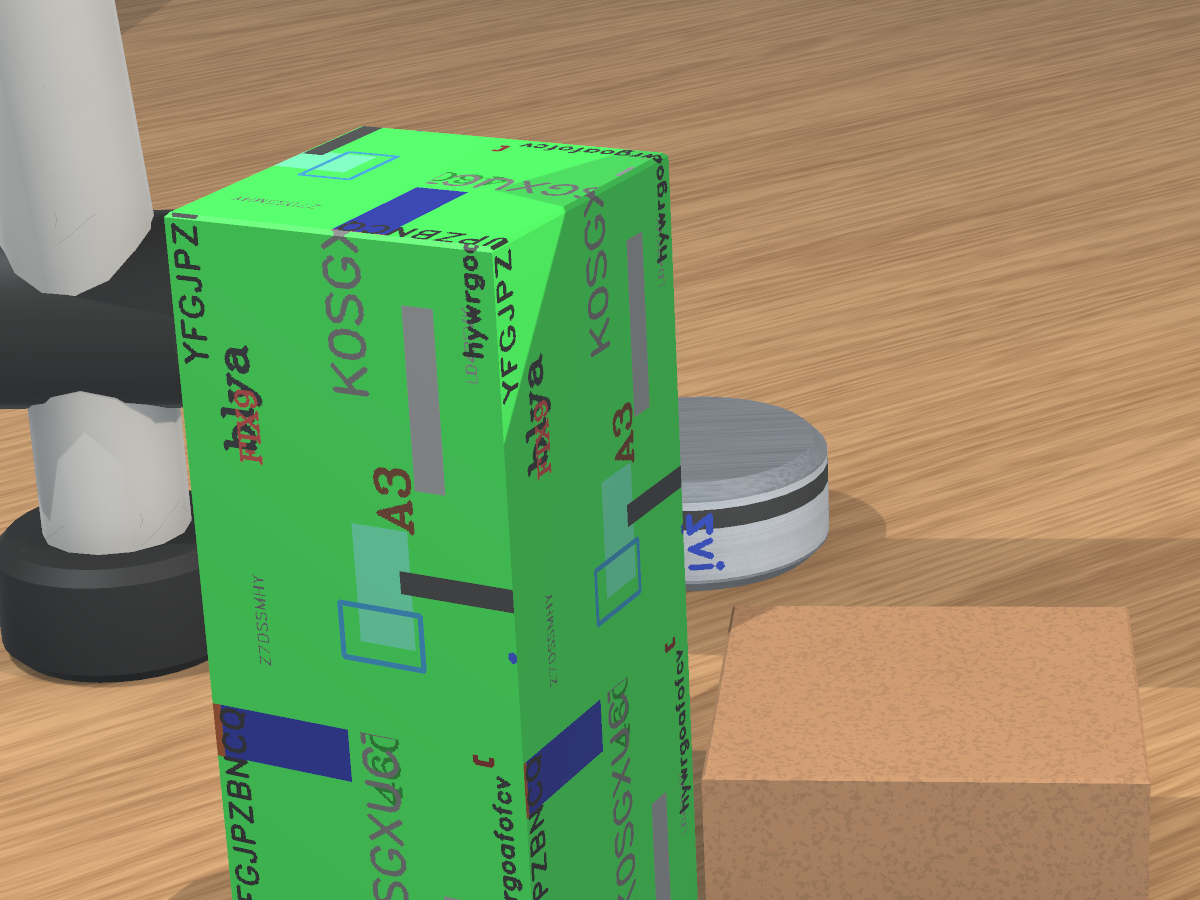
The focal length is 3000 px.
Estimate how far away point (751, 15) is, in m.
1.662
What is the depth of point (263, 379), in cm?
54.0
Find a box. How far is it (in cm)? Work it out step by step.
Location: (927, 756)
Endpoints: (706, 753), (1146, 753)
Apparent size = 1146 - 706 = 440 px
Physical size ~ 9.7 cm
Depth = focal length * physical size / apparent size = 3000 * 9.7 / 440 = 66.1 cm
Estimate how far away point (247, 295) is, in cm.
53.6
